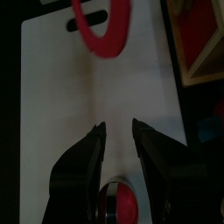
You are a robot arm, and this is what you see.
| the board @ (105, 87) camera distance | 0.23 meters. |
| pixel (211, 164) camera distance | 0.19 meters. |
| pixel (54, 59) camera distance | 0.25 meters. |
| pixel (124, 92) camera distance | 0.22 meters. |
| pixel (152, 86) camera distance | 0.22 meters. |
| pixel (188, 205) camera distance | 0.07 meters. |
